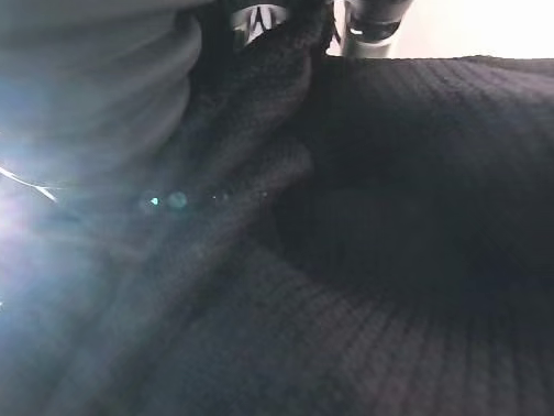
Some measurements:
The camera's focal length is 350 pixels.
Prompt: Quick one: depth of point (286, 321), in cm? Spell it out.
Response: Seven centimetres

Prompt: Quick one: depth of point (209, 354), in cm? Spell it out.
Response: Seven centimetres

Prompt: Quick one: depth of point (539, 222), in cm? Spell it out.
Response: Seven centimetres

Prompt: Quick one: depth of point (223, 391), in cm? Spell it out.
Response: Six centimetres

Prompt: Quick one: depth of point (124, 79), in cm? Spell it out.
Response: Six centimetres

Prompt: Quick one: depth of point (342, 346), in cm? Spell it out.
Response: Seven centimetres

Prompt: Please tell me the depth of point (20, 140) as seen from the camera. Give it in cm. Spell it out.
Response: Seven centimetres

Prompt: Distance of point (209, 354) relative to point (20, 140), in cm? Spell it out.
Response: Six centimetres

